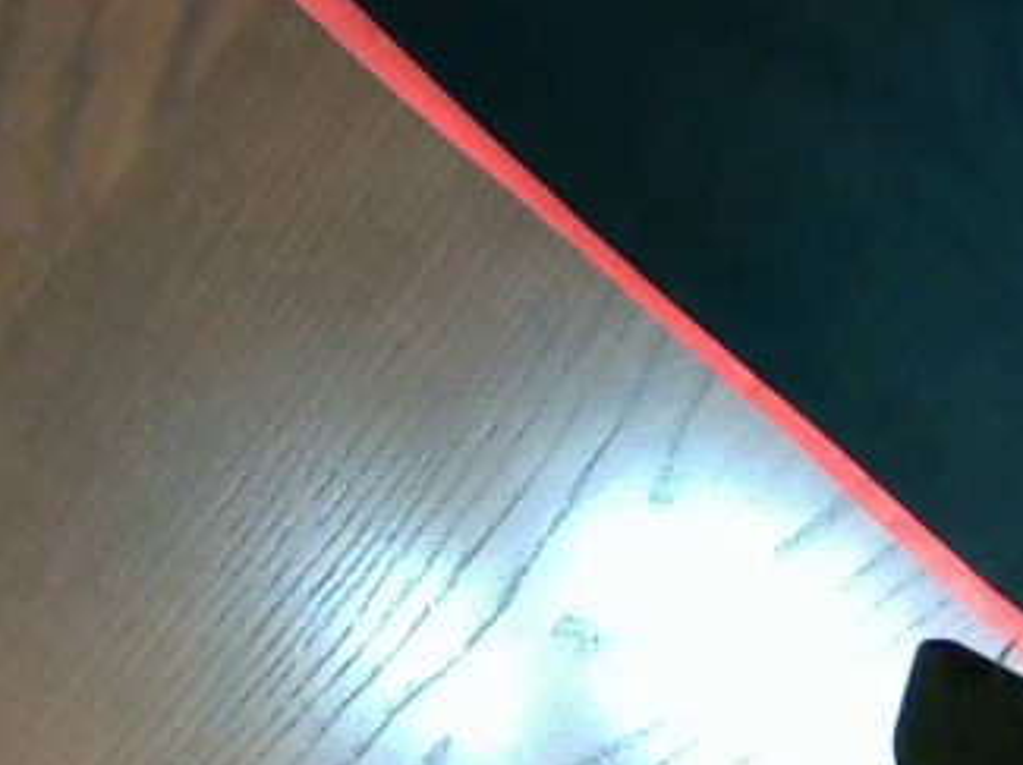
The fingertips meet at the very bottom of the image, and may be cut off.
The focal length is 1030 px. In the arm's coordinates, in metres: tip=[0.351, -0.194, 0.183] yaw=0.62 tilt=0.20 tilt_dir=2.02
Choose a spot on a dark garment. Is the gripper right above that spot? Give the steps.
Dark garment: pixel (939, 61)
Going straight down, the gripper lands at: (366, 325)
Error right in the image ~ 0.148 m
Error up in the image ~ 0.071 m
Image right, in the arm's axes = (cos(yaw), sin(yaw)) = (cos(0.62), sin(0.62)) = (0.814, 0.581)
Image up, in the arm's axes = (-sin(yaw), cos(yaw)) = (-0.581, 0.814)
Move = error right * image right + error up * image up = 0.148 * (0.814, 0.581) + 0.071 * (-0.581, 0.814) = (0.079, 0.144) m
Target = tip + move = (0.351, -0.194) + (0.079, 0.144) = (0.430, -0.050) m
Distance to move = sqrt(0.079**2 + 0.144**2) = 0.164 m
Lined up (within 0.02 m)? 0.164 >= 0.02, so no
